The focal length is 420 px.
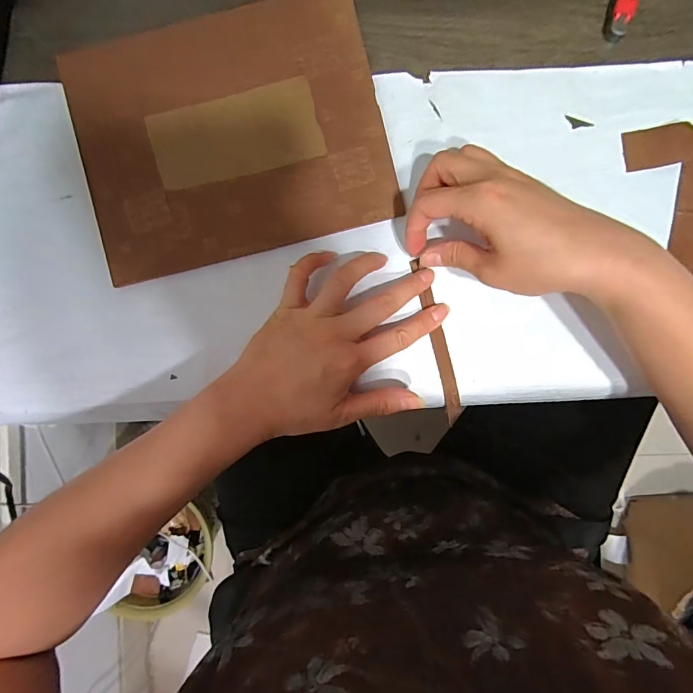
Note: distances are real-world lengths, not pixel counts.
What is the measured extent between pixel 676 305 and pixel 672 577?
997 mm

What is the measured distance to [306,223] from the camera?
32.3 centimetres

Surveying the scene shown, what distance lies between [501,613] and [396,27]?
409 millimetres

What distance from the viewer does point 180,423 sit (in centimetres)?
27.4

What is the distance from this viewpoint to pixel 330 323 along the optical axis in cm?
29.4

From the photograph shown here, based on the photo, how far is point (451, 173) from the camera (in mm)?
285

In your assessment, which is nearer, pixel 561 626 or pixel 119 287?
pixel 561 626

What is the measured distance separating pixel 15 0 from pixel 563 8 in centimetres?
42.6

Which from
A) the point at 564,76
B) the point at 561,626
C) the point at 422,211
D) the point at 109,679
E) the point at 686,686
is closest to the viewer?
the point at 686,686

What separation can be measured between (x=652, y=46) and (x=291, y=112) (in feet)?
0.94

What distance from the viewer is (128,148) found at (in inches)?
12.80

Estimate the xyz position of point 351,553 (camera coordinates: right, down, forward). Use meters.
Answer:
(0.004, 0.156, 0.316)

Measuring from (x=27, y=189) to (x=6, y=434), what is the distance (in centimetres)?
49.2

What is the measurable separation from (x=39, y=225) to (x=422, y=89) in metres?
0.31

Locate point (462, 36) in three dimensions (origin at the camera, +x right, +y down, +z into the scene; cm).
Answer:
(9.0, -24.1, 32.1)

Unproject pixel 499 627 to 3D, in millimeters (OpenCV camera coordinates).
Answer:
(83, 152, 225)

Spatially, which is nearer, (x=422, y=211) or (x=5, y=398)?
(x=422, y=211)

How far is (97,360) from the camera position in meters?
0.33

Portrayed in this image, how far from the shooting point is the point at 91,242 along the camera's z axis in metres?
0.33

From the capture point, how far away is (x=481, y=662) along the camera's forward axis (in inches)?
8.20

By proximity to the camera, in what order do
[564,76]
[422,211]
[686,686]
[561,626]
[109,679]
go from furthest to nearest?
[109,679] > [564,76] > [422,211] > [561,626] > [686,686]

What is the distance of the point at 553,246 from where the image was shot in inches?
9.44
